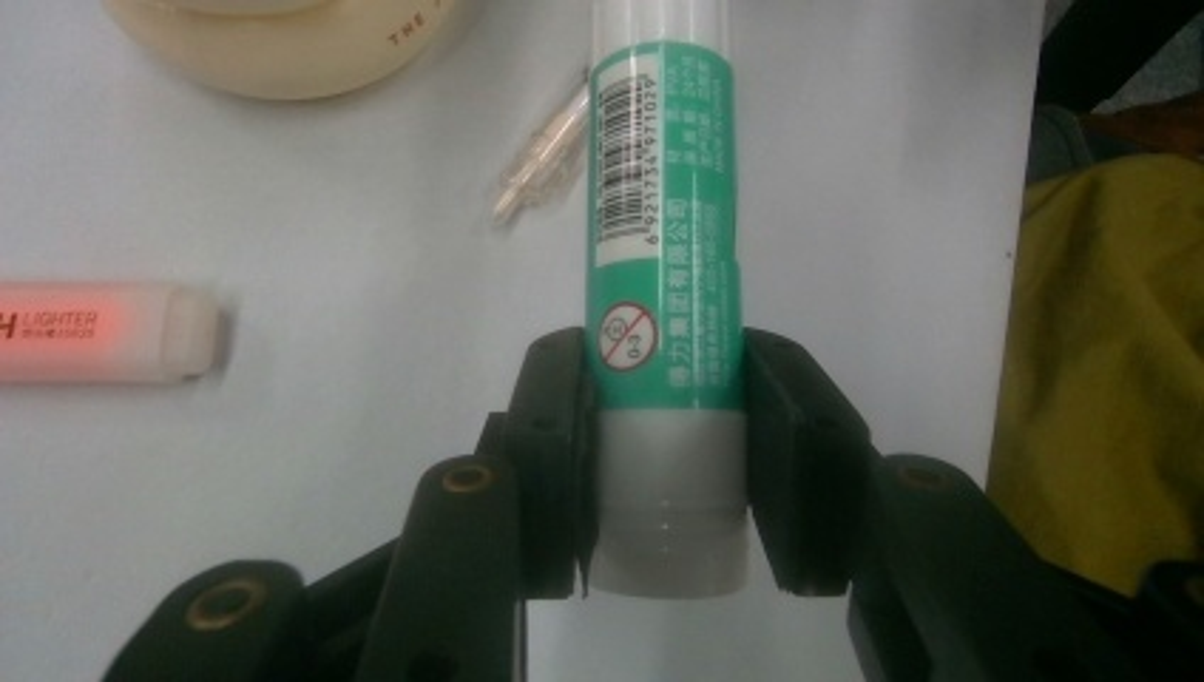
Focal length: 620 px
> Seen from the camera, does the cream pen holder seen at (x=262, y=49) appear closer or farther than the green label?
farther
> If the robot picked up the cream pen holder seen at (x=262, y=49), which horizontal direction would it need to carry it to reach the green label?
right
> Is the green label too wide for fingers limited to a 30 millimeters opening?
No.
> Toward the cream pen holder seen at (x=262, y=49) in the image: is the green label moved up or down?
up
